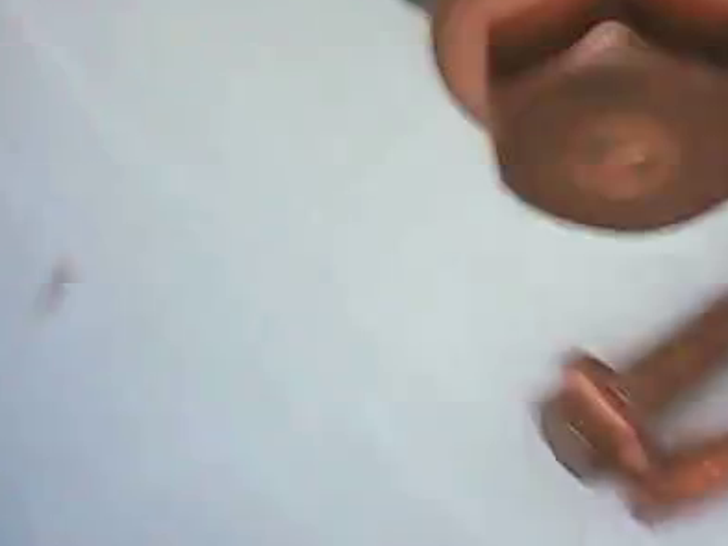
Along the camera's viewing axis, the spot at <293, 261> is 27.5 cm out.
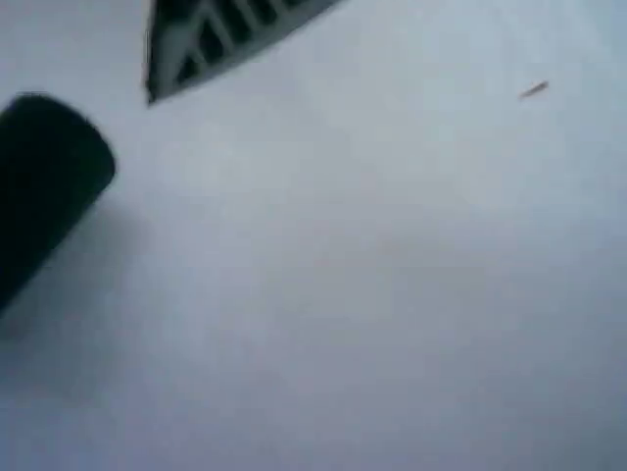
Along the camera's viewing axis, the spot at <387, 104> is 15.3 cm out.
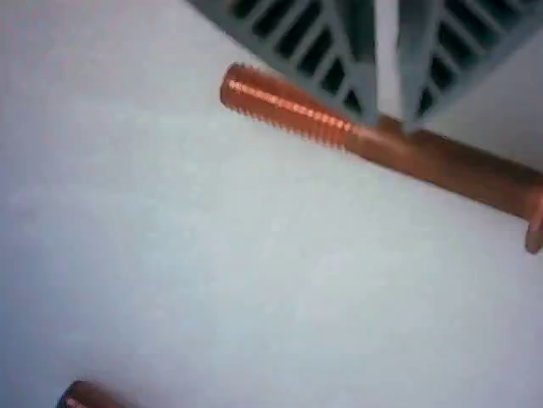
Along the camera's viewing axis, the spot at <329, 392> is 16.0 cm out.
